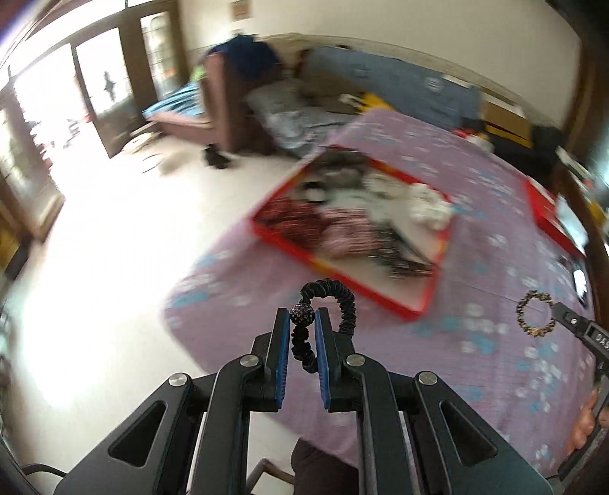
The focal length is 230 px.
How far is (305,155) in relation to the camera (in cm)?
149.2

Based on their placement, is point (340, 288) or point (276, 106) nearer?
point (340, 288)

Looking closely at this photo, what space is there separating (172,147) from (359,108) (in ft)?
6.340

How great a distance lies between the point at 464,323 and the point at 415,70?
5.764ft

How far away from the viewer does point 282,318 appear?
0.108 m

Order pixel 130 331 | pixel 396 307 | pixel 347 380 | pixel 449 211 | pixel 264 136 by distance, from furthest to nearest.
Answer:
1. pixel 264 136
2. pixel 130 331
3. pixel 449 211
4. pixel 396 307
5. pixel 347 380

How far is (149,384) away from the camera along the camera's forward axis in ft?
2.752

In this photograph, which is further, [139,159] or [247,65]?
[139,159]

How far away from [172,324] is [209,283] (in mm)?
77

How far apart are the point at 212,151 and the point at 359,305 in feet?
5.990

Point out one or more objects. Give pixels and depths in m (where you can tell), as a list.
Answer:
- sparkly bead [302,315]: 0.125 m
- red tray [415,300]: 0.287 m
- leopard tie [534,314]

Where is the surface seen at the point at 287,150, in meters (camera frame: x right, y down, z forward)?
(-0.108, -0.732, 1.531)

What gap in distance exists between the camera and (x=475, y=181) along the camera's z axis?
46.1cm

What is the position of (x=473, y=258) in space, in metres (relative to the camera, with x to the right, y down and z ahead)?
(0.295, 0.007, 0.330)

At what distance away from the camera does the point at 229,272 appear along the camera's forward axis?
12.05 inches

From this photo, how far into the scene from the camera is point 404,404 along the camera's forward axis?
6.0cm

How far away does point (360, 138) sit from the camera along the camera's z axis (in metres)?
0.530

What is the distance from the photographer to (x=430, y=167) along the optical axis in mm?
475
